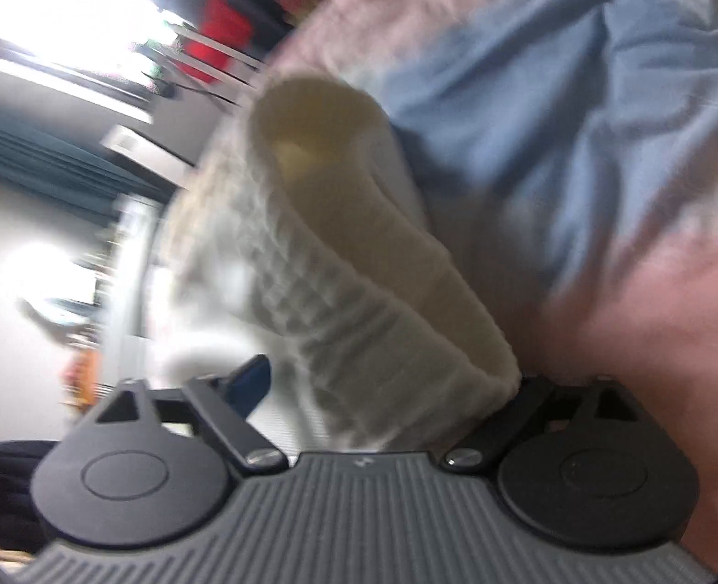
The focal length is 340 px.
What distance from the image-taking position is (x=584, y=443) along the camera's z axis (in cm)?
5.3

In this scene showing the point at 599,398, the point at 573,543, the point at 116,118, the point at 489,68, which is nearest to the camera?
the point at 573,543

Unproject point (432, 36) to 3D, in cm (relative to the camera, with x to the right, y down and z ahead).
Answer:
(6.2, -21.8, 22.7)

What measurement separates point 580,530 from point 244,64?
4.153 ft

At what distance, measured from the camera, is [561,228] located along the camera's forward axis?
138 mm

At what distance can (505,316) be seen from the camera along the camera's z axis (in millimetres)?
152

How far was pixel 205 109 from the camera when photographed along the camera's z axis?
138.5cm

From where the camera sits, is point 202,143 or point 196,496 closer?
point 196,496

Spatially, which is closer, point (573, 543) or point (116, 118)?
point (573, 543)

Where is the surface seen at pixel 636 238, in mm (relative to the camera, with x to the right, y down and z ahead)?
(120, -22, 110)

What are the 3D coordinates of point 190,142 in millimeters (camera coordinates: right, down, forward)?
(-882, -774, 1500)

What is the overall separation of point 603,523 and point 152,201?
2.017m

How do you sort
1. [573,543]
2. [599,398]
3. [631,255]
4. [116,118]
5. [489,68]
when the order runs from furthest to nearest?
[116,118] → [489,68] → [631,255] → [599,398] → [573,543]

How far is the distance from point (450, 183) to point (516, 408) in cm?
14.7

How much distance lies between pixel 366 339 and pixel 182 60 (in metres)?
1.116

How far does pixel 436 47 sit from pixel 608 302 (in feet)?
0.763

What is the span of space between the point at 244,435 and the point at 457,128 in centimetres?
20.4

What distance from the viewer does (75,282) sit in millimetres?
1409

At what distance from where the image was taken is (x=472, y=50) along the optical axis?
7.52 inches

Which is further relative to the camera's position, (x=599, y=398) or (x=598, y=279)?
(x=598, y=279)

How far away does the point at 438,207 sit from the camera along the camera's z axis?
19.0 cm

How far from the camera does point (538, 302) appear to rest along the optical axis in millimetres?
141

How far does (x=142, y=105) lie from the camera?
49.17 inches
